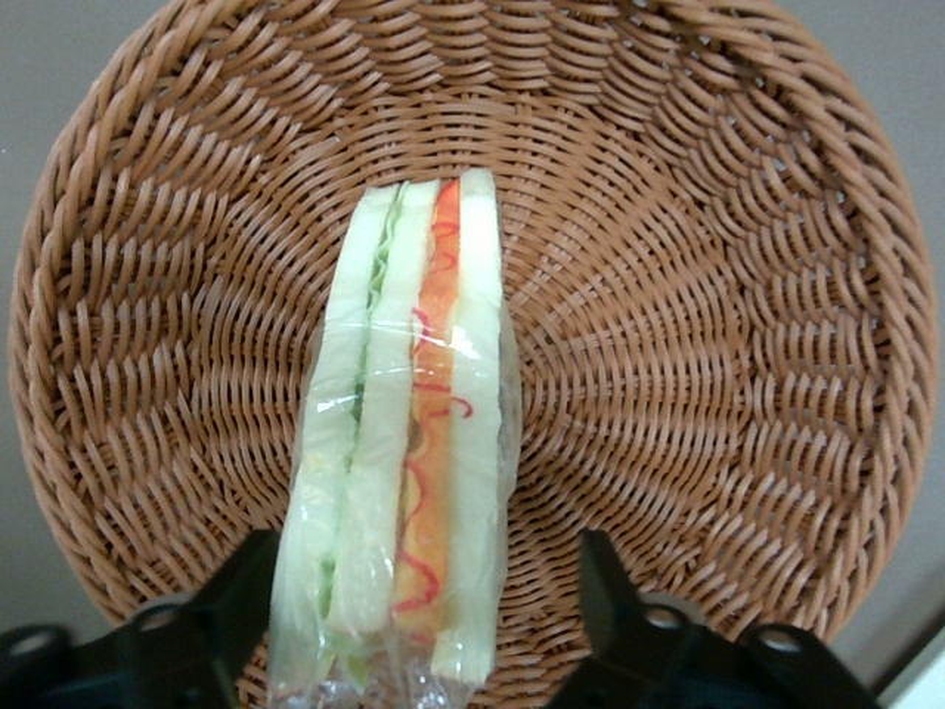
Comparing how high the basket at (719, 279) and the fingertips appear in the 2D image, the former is higher.
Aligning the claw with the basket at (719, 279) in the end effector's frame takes 10.3 cm right and 7.4 cm up.
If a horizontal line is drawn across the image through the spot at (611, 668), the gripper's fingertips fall above it.
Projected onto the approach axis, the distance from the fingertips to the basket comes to 6.2 cm.
